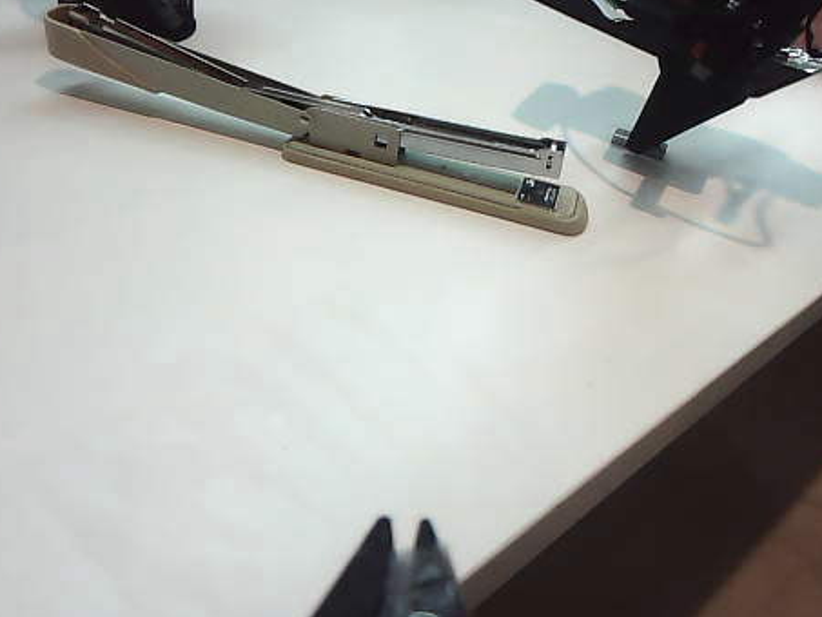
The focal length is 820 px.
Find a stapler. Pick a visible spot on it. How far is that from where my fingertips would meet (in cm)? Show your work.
Where the fingertips would meet: pixel (401, 550), depth: about 9.5 cm
Stapler: pixel (469, 167), depth: about 43.0 cm
Ahead = object depth - fingertip depth = 43.0 - 9.5 = 33.5 cm
Right of the fingertips: about 0.3 cm
Down from the fingertips: about -6.5 cm
Total distance = sqrt(ahead^2 + right^2 + down^2) = sqrt(33.5^2 + 0.3^2 + (-6.5)^2) = 34.1 cm
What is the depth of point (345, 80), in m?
0.520
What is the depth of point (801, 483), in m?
1.280
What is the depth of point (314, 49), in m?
0.554
